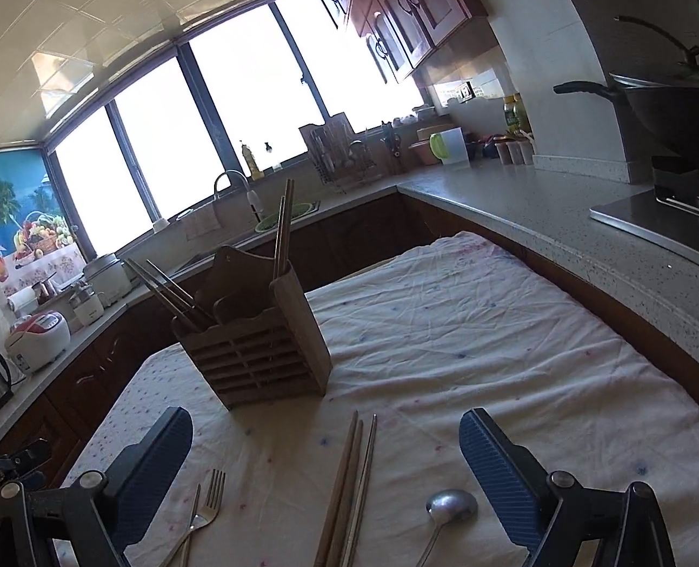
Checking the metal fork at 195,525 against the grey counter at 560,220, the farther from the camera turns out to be the grey counter.
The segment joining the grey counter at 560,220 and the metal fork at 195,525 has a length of 0.59 metres.
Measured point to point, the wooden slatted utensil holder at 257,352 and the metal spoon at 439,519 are 0.25 metres apart.
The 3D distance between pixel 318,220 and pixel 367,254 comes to 0.26 metres.
